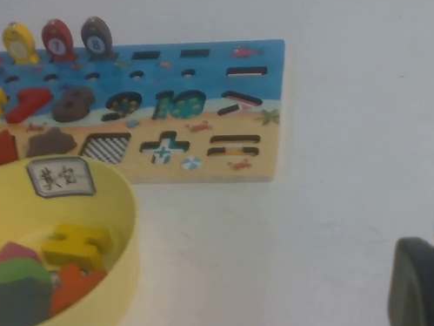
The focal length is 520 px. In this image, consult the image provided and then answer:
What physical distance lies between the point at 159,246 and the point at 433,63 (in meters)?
0.248

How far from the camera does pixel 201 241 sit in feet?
0.959

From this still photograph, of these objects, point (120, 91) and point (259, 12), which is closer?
point (120, 91)

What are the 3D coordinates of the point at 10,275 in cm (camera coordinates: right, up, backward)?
(-10.3, -5.6, -26.6)

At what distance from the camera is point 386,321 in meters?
0.238

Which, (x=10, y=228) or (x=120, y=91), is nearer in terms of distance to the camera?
(x=10, y=228)

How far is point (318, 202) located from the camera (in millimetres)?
301

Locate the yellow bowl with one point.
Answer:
(124, 231)

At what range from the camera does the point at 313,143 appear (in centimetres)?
34.2

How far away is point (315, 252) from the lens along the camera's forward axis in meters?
0.275

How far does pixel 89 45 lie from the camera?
43.7 cm

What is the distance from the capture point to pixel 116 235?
0.947 feet

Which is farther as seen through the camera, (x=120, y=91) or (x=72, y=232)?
(x=120, y=91)

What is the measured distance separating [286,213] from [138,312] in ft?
0.320

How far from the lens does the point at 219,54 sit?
43.2 centimetres

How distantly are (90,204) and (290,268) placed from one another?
11.7 centimetres

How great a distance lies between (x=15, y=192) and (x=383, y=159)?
0.220 m

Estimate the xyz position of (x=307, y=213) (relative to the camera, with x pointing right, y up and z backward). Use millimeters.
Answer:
(51, -29, -296)
